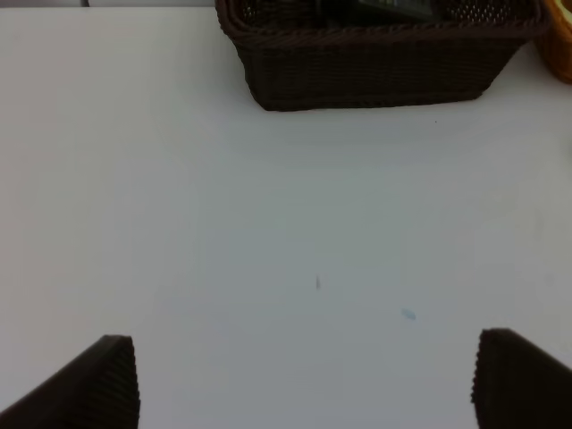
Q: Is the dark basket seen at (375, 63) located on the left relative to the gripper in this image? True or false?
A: false
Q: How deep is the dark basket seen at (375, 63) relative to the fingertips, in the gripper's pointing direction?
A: 15.9 in
